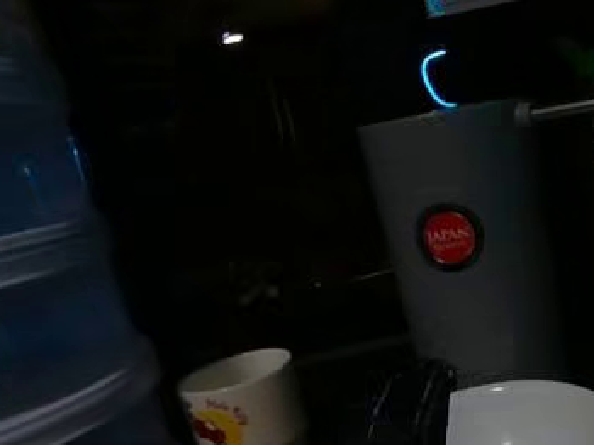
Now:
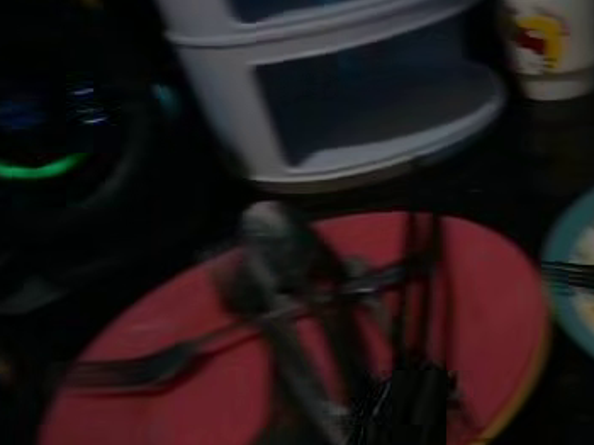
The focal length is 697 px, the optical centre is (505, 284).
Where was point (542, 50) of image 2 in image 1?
[221, 440]
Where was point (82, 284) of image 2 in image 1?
out of view
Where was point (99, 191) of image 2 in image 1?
out of view
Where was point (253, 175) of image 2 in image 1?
out of view
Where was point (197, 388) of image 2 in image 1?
out of view
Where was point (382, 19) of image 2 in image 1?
out of view
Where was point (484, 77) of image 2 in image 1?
out of view
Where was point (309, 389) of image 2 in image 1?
out of view
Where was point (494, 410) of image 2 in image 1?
out of view
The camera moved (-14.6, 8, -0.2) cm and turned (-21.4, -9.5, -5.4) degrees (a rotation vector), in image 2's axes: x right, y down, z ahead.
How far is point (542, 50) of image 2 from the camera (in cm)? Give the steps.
In image 1: (221, 440)
Lens distortion: small
Corrected for the turn = (221, 440) rotated by (21.4, 9.5, 5.4) degrees = (350, 154)
Shift in x = 350 - 542 = -192 px
Pixels from centre = 350 - 505 = -155 px
Depth = (focal length * move right - pixels from centre * move ahead) / shift = (697 * (-14.6) - (-155) * (-0.2)) / (-192) = (-10176.2 - 31) / (-192) = -10207.2 / (-192) = 53.2 cm
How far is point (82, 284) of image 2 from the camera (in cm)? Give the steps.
In image 1: out of view, so can't triangulate
Depth by eye: about 43.8 cm
